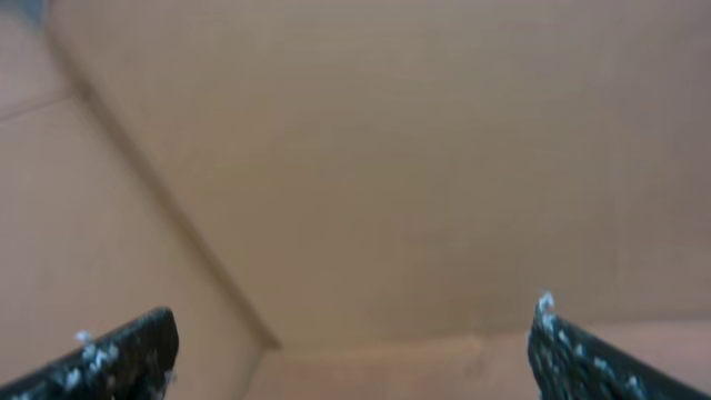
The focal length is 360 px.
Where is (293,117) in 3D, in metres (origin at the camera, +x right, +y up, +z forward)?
(-0.092, 0.121, 0.525)

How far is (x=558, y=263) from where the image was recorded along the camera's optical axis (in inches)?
21.91

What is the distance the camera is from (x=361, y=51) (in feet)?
1.486

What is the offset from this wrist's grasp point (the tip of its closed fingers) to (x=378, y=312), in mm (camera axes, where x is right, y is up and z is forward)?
(43, -188, 621)

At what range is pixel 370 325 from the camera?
0.743 m

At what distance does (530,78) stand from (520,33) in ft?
0.172

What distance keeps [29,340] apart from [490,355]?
0.699 meters

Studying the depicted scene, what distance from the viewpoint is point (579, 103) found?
0.427 m

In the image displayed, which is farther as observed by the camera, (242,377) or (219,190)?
(242,377)

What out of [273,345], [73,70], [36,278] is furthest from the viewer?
[273,345]

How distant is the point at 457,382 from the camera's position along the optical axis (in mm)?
609

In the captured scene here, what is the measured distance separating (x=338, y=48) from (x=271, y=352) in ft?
2.287

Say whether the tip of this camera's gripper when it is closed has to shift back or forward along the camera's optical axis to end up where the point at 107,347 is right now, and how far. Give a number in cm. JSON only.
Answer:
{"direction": "back", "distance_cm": 2.5}

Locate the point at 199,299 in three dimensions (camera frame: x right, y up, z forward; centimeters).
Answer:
(-33.1, -20.7, 75.5)

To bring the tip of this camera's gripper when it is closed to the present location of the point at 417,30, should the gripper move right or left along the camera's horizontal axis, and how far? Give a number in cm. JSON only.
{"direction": "right", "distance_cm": 7.2}

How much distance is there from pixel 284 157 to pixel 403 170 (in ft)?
0.613

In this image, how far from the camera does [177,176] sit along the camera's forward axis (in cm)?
64.6

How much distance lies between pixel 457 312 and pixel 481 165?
0.307 m

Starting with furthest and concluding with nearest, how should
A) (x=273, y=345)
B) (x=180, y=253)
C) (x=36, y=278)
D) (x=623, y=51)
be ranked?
1. (x=273, y=345)
2. (x=180, y=253)
3. (x=36, y=278)
4. (x=623, y=51)

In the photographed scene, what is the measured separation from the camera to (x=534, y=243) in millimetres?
547

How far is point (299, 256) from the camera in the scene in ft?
2.236

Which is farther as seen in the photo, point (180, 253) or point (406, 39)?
point (180, 253)

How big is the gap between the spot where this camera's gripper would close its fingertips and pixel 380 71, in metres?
0.416

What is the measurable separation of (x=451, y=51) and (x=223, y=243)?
0.543m

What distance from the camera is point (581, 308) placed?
1.945 feet

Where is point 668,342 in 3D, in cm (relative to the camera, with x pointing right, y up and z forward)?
(46.3, -21.1, 53.2)

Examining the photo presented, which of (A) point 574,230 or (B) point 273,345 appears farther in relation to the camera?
(B) point 273,345
